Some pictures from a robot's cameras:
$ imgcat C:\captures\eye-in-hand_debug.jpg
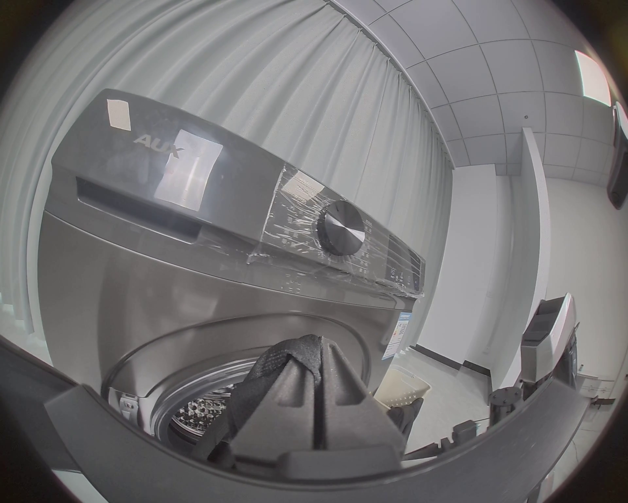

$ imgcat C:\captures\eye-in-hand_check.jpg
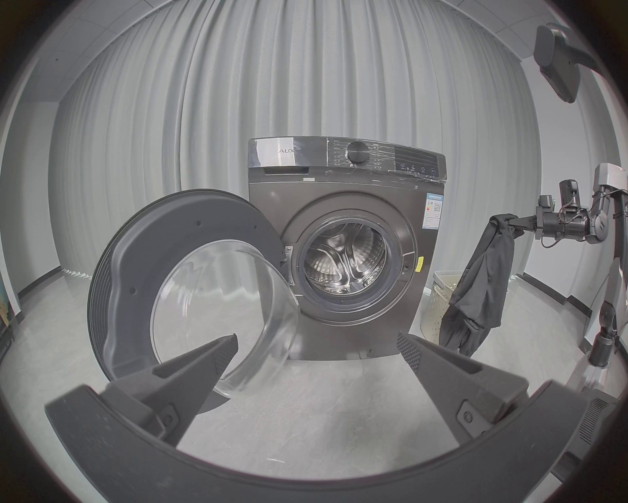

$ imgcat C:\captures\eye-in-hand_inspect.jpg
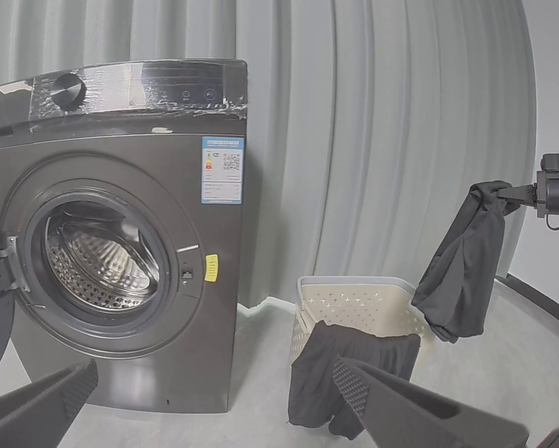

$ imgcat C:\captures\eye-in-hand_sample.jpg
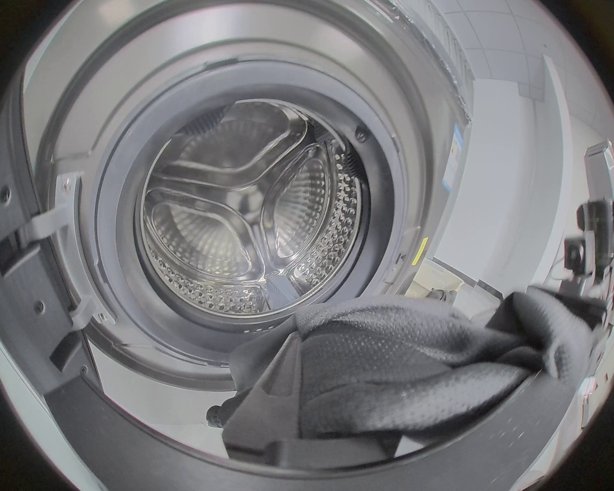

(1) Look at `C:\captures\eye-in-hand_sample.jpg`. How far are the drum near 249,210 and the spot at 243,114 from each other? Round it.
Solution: 22 cm
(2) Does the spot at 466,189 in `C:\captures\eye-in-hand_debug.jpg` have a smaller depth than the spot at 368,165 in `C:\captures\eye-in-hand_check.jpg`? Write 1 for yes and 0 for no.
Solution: 0
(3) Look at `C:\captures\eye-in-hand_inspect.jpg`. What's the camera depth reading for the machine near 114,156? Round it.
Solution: 35 cm
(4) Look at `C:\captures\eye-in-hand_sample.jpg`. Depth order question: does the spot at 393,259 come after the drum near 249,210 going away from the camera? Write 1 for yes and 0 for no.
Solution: 0
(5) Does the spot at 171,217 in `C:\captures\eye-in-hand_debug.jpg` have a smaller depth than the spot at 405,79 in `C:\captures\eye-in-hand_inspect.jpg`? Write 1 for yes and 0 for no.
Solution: 1
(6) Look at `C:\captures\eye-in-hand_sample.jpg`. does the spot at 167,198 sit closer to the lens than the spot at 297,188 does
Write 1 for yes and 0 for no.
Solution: 1
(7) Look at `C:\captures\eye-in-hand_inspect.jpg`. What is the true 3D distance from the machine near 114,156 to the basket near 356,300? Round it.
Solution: 78 cm
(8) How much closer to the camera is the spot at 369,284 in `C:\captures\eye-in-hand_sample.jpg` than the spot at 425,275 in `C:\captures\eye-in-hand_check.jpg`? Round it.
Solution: 29 cm
